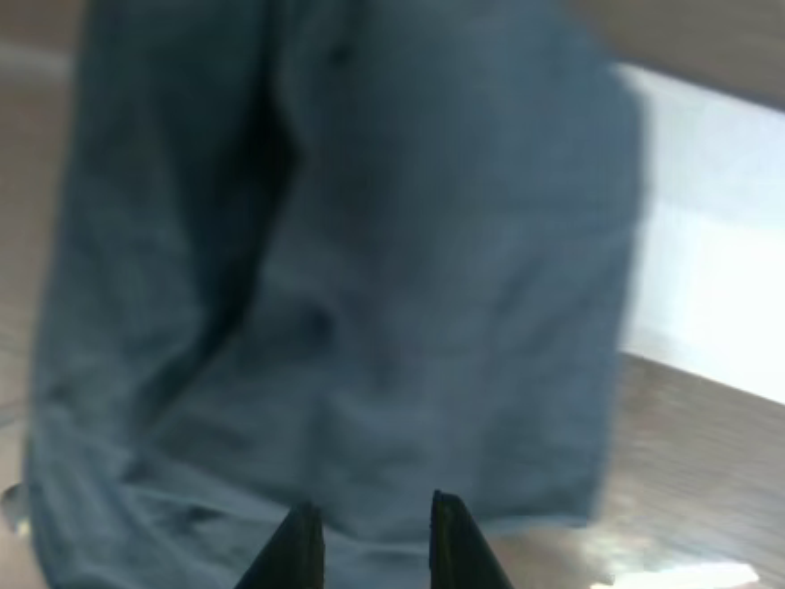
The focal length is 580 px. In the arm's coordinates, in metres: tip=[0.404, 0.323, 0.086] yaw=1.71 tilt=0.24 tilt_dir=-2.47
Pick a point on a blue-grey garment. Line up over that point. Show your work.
Blue-grey garment: pixel (335, 298)
Going straight down, the gripper lands at: (389, 369)
Error right in the picture: about -0.010 m
Error up in the picture: about 0.031 m
Picture right, in the arm's axes = (cos(yaw), sin(yaw)) = (cos(1.71), sin(1.71)) = (-0.139, 0.990)
Picture up, in the arm's axes = (-sin(yaw), cos(yaw)) = (-0.990, -0.139)
Move = error right * picture right + error up * picture up = -0.010 * (-0.139, 0.990) + 0.031 * (-0.990, -0.139) = (-0.029, -0.014) m
New position = tip + move = (0.404, 0.323) + (-0.029, -0.014) = (0.375, 0.309) m
Distance to move = sqrt((-0.029)^2 + (-0.014)^2) = 0.032 m
Lined up to begin with (within 0.02 m)? 0.032 >= 0.02, so no
